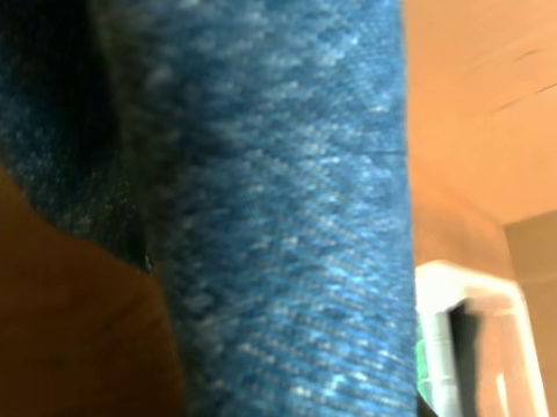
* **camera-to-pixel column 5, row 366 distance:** 194 millimetres
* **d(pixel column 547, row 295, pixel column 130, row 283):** 1117 millimetres
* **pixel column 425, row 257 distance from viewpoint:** 577 millimetres
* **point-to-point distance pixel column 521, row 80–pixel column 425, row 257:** 285 millimetres
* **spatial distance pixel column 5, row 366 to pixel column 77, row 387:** 35 millimetres
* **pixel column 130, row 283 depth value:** 247 millimetres
